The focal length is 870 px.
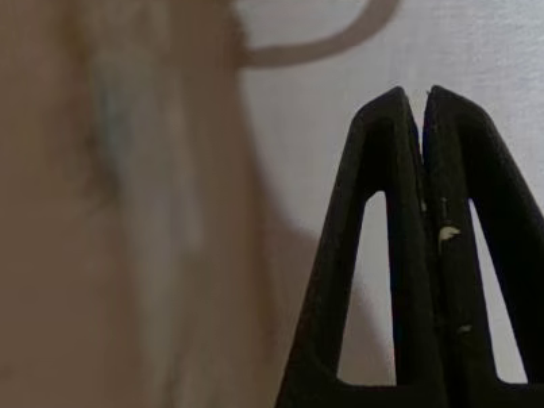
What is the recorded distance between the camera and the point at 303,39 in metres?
0.266

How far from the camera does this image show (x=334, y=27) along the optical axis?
267 millimetres

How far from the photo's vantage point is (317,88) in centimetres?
27.1

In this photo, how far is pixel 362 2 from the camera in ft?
0.875

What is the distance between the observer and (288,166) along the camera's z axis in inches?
11.02

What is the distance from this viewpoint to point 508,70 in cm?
28.0
